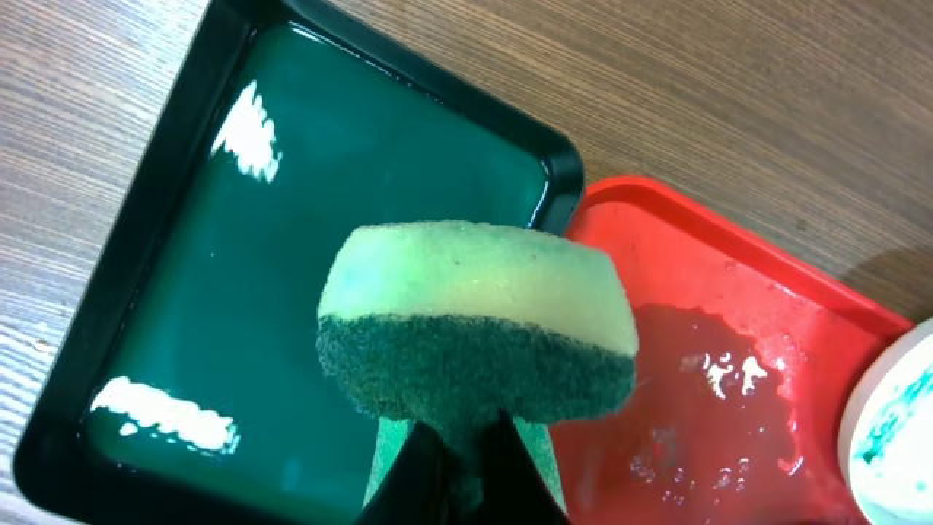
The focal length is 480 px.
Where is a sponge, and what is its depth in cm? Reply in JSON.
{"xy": [477, 325], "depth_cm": 8.0}
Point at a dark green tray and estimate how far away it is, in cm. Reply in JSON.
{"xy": [400, 148], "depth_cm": 25.3}
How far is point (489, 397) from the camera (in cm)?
8.4
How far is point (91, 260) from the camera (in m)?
0.243
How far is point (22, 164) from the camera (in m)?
0.232
